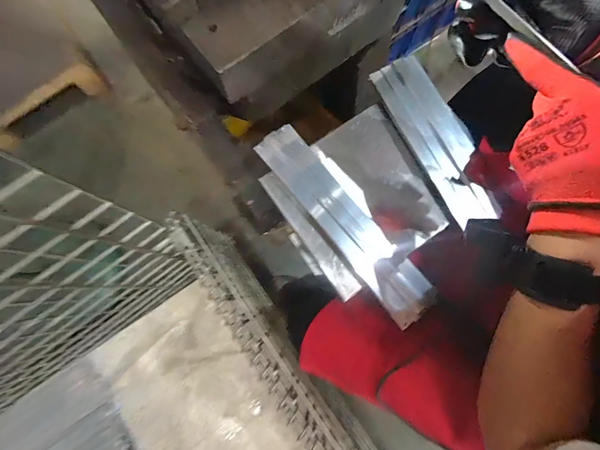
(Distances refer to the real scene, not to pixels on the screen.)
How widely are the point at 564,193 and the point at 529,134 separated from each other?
52mm

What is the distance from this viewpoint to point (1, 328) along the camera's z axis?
1.341ft

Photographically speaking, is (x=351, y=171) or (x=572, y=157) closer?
(x=572, y=157)

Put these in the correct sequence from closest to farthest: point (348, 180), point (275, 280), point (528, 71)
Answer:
point (528, 71)
point (348, 180)
point (275, 280)

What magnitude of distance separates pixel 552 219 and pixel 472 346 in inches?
9.35

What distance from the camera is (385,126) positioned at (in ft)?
1.530

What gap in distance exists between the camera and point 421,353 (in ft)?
1.260

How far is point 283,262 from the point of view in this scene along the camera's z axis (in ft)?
3.048

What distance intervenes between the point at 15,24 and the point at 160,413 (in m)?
1.350

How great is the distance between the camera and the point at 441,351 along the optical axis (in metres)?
0.385

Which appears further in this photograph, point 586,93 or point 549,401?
point 549,401

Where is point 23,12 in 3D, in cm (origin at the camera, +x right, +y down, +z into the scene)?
(-95.4, -73.4, 100.2)

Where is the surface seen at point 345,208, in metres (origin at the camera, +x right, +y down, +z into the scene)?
(0.067, -0.025, 0.428)

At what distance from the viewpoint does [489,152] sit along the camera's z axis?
432mm

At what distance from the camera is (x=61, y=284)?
1.371ft

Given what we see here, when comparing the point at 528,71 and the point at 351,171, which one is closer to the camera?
the point at 528,71

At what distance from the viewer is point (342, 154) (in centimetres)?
46.4

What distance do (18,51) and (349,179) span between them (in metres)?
1.332

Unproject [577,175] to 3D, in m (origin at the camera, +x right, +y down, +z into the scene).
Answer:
(0.193, -0.035, 0.202)

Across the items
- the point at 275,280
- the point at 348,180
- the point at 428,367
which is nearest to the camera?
the point at 428,367

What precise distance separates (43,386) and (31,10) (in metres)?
1.224

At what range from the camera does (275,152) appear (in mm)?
435

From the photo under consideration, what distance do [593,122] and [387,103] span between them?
0.307m
